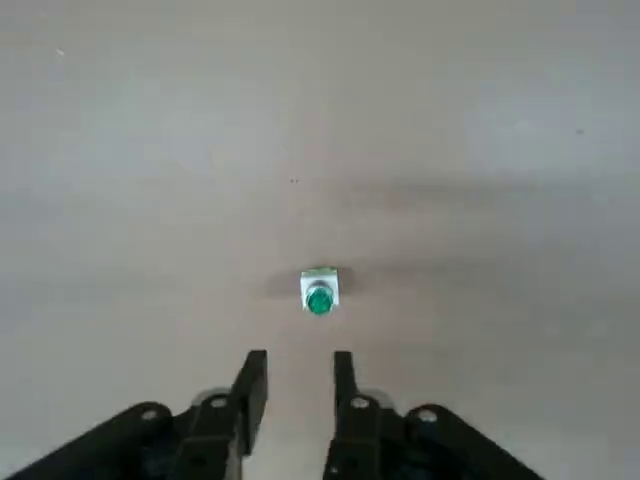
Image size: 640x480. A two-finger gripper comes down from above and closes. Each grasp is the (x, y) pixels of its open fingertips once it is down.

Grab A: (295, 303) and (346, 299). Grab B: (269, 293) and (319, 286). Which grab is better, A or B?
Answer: A

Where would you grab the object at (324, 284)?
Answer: [[283, 290], [354, 292]]

